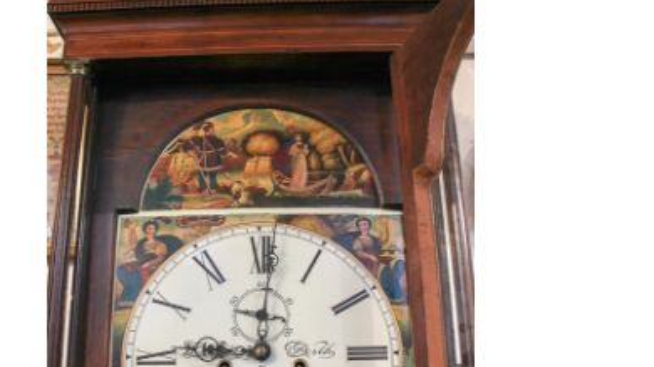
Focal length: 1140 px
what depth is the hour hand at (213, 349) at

4.2 ft

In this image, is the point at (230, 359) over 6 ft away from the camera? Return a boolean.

False

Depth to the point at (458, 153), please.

4.2 ft

